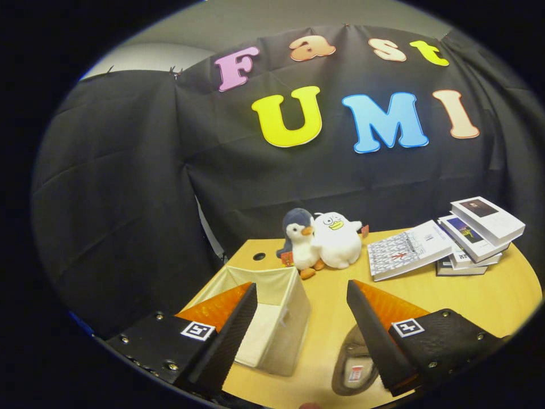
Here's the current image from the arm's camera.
<question>how far is the white plush at (337, 238) from the penguin plush at (299, 238) in real life
(in m) Tell me briefly.</question>
<answer>0.108 meters</answer>
<question>Looking at this photo, what's the depth of the point at (423, 231)? (in m) Tell me briefly.</question>
<answer>Estimated at 0.406 meters.</answer>
<question>What's the z-distance of the penguin plush at (299, 238) from the camera? (in m) Tell me briefly.</question>
<answer>That's 0.498 meters.</answer>
<question>Can you tell how far the point at (370, 86) is from the camera? (in m) Tell me briefly.</question>
<answer>About 0.496 meters.</answer>
<question>nearer the camera? the point at (307, 336) or the white plush at (337, 238)
Tell me briefly.</question>
<answer>The point at (307, 336) is nearer.</answer>
